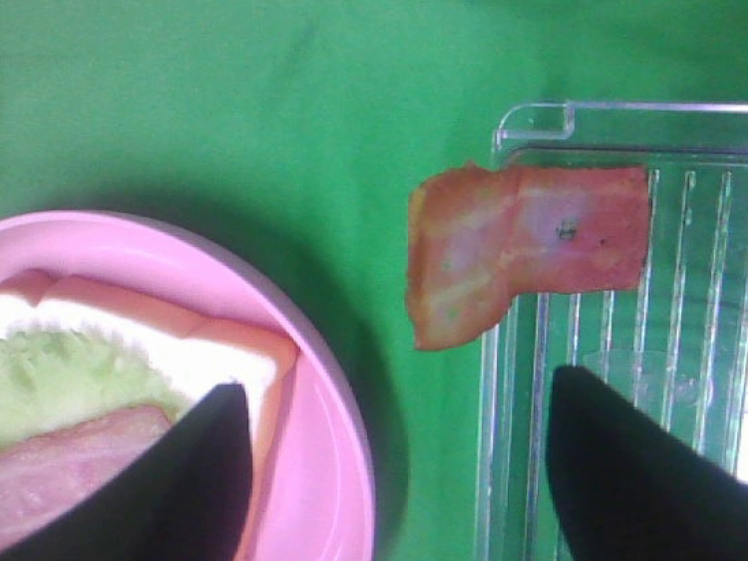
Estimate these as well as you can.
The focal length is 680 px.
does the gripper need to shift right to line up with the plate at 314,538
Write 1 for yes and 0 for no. 0
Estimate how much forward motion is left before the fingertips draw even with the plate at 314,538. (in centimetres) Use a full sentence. Along where the gripper points, the separation between its tips and the plate at 314,538 is 11.4 centimetres.
